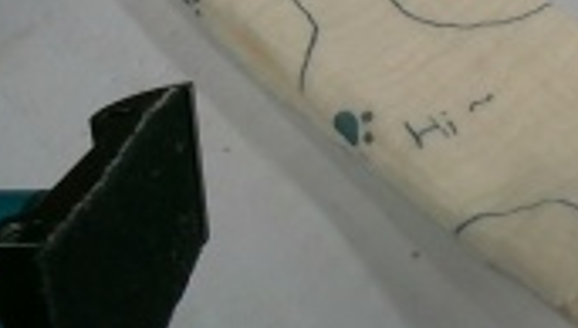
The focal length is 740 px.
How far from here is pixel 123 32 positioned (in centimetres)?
26.8

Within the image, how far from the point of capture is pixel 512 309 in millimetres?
172

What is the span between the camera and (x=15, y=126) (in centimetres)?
25.7

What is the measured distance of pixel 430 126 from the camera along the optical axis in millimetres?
179

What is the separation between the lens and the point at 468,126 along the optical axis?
7.04 inches

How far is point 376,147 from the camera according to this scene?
0.182 m

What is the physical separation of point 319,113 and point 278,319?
54 mm

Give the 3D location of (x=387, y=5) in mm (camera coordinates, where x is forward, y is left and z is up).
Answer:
(211, -29, 47)

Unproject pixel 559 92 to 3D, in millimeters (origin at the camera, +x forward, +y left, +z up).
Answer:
(179, -69, 18)

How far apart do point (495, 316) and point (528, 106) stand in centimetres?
5.2

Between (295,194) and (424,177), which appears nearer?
(424,177)

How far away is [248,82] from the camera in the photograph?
236 millimetres

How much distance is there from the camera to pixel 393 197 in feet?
0.648

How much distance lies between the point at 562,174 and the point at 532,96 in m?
0.027

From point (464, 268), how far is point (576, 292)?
0.134 feet

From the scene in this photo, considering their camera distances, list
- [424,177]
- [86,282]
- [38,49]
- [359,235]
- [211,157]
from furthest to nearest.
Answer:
1. [38,49]
2. [211,157]
3. [359,235]
4. [424,177]
5. [86,282]

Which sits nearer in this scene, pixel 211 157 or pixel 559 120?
pixel 559 120

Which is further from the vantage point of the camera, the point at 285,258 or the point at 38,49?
the point at 38,49

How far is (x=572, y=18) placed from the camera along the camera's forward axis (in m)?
0.192

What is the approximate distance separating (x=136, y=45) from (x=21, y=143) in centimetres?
4.9

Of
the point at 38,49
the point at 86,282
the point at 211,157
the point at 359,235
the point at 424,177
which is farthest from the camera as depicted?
the point at 38,49

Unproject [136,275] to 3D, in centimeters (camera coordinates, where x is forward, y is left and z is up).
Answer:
(8.7, 1.6, -1.2)
